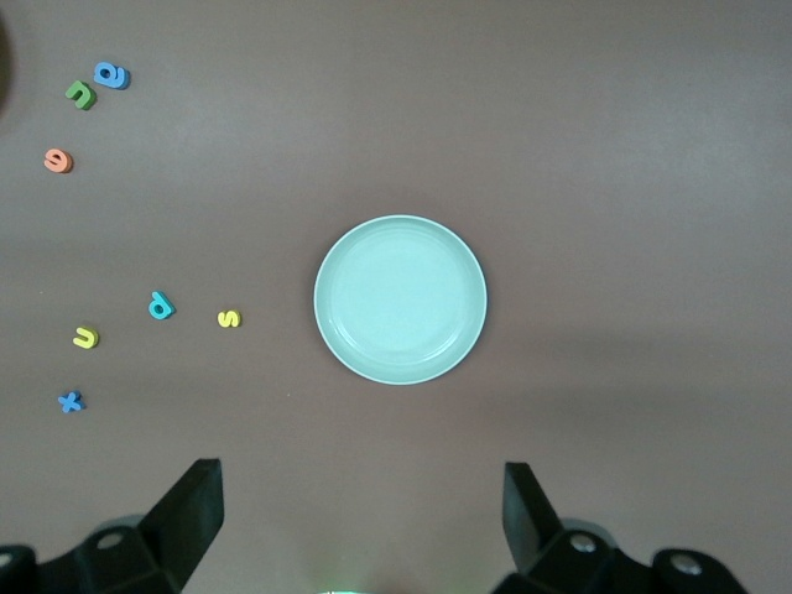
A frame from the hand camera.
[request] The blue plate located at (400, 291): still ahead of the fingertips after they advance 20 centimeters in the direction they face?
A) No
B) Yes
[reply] B)
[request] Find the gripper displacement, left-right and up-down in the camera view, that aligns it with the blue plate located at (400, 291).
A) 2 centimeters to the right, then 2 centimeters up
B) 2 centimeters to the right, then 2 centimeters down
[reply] A)
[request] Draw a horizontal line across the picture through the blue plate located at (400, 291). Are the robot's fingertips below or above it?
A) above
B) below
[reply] B)
